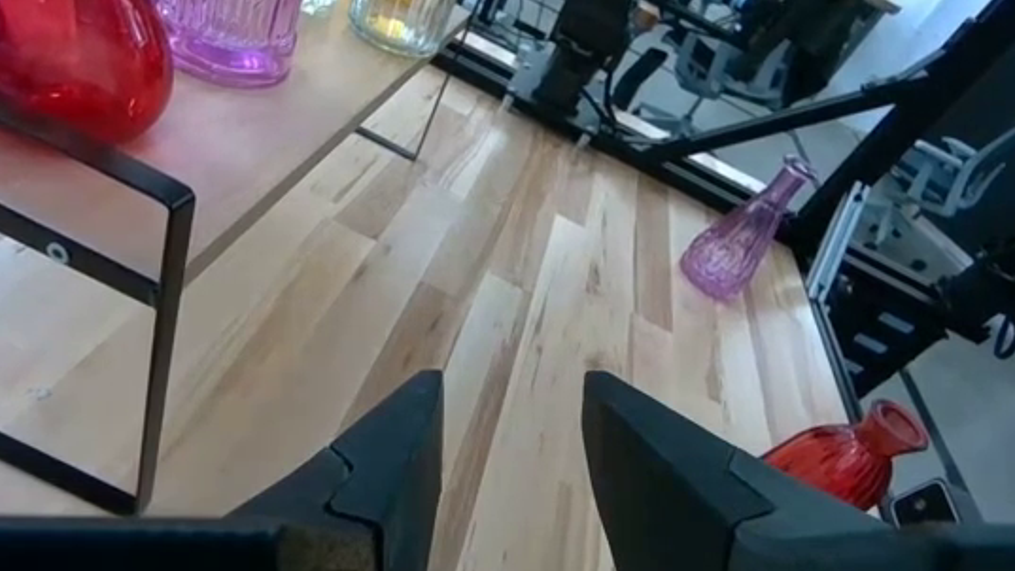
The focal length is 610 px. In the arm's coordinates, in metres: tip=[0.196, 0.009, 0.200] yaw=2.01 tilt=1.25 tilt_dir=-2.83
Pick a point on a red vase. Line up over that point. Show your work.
Red vase: pixel (836, 456)
Where the gripper would land: below the picture
Offset right in the picture ~ 0.302 m
Offset up in the picture ~ 0.163 m
Picture right, in the arm's axes = (cos(yaw), sin(yaw)) = (cos(2.01), sin(2.01)) = (-0.425, 0.905)
Picture up, in the arm's axes = (-sin(yaw), cos(yaw)) = (-0.905, -0.425)
Move = offset right * picture right + offset up * picture up = 0.302 * (-0.425, 0.905) + 0.163 * (-0.905, -0.425) = (-0.276, 0.204) m
New position = tip + move = (0.196, 0.009) + (-0.276, 0.204) = (-0.080, 0.213) m
Distance to move = sqrt((-0.276)**2 + 0.204**2) = 0.343 m
Lined up before moving (within 0.02 m)? 0.343 >= 0.02, so no
